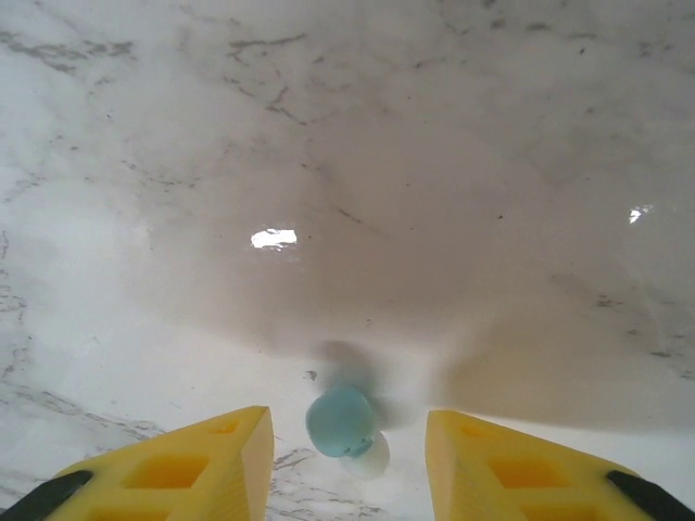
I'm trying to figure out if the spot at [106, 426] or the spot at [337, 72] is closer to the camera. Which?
The spot at [337, 72]
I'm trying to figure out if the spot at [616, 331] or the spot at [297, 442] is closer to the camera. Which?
The spot at [616, 331]
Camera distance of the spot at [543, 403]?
90 millimeters
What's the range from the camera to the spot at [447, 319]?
86 millimeters
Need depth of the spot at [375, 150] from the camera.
71 millimeters
